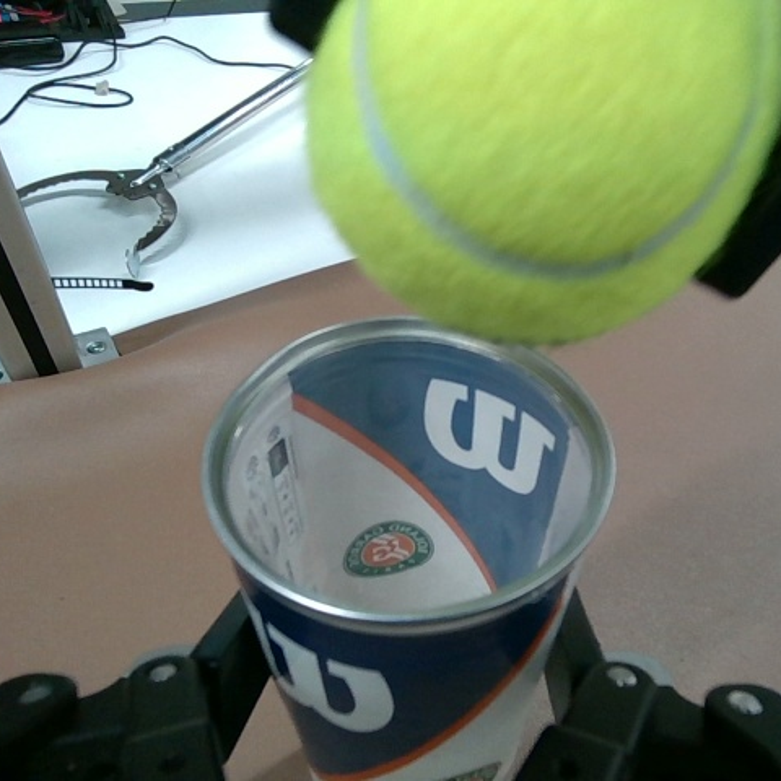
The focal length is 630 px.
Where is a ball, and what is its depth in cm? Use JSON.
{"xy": [532, 166], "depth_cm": 7.4}
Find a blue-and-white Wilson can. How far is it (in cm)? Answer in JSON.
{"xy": [409, 475], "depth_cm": 16.0}
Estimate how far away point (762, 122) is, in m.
0.082
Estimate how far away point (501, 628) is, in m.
0.104
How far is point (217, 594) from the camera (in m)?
0.305
